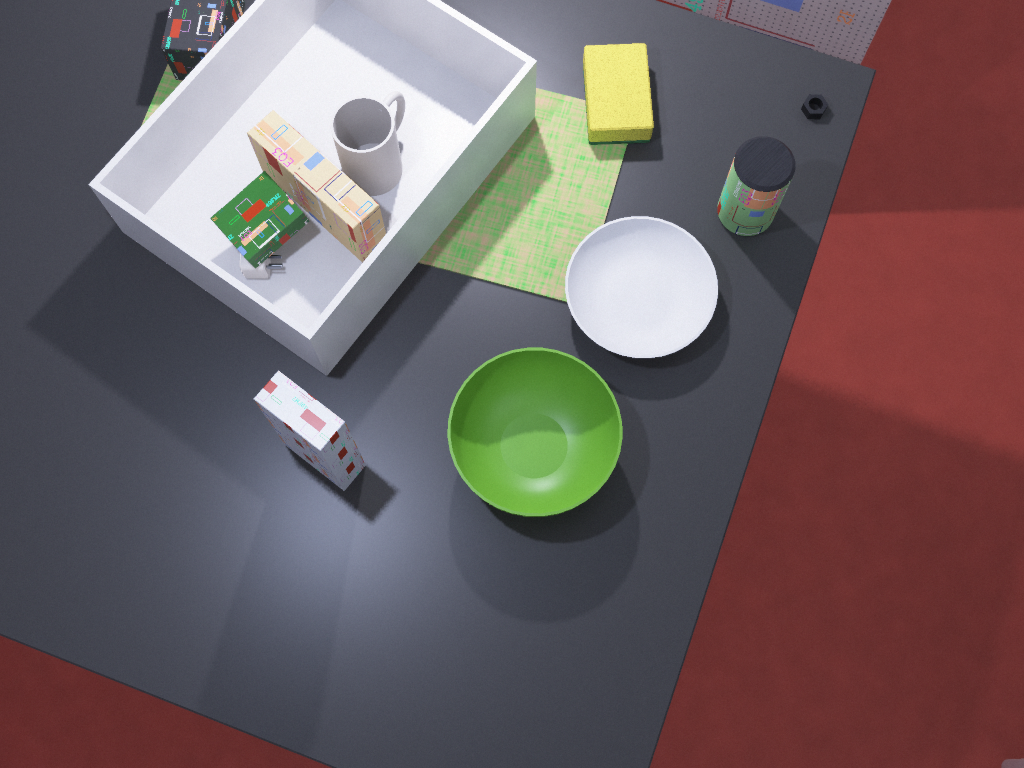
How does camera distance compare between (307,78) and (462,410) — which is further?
(307,78)

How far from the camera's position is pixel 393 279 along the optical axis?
53.89 inches

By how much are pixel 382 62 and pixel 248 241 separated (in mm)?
302

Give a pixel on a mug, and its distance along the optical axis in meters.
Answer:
(368, 132), 1.422 meters

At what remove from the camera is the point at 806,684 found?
216.7 cm

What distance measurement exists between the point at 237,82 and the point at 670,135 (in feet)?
1.676

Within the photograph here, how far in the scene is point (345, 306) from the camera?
128.6 cm

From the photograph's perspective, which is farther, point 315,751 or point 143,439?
point 143,439

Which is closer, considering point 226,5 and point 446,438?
point 446,438

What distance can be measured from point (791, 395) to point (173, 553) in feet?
4.466

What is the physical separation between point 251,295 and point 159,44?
1.407 feet

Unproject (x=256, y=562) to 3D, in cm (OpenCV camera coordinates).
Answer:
(-27.2, 19.0, 130.7)

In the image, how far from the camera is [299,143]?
1349mm

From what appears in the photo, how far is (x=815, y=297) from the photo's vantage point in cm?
238.8

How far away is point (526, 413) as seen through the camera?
4.436 feet

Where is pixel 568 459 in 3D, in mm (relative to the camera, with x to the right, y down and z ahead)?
(61, 82, 1336)

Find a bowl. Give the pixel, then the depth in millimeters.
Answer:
(641, 287), 1394 millimeters

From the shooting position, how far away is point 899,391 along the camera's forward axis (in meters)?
2.330

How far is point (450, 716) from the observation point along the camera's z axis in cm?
125.9
